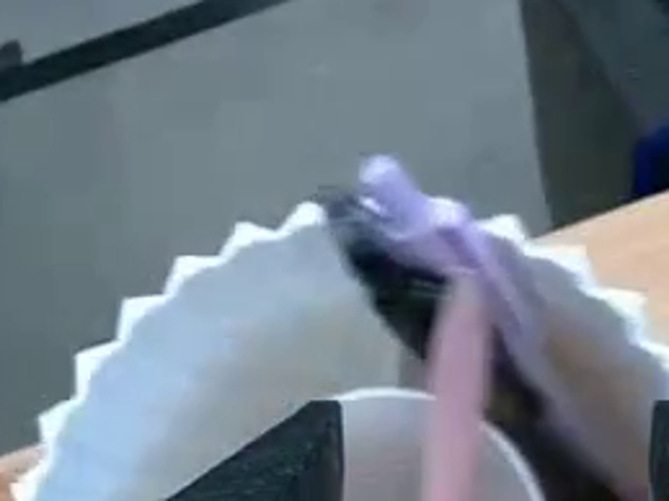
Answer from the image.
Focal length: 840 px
> Does the camera see the spot at 502,83 from a shorter distance than the spot at 445,244?
nope
> Find the distance between the spot at 445,244 and the spot at 383,295.
14 mm
> Quick sanity check: the spot at 572,411 more than 200 mm out from the camera?
nope
> how far is the spot at 502,83 from the spot at 316,73 in real life
313 mm
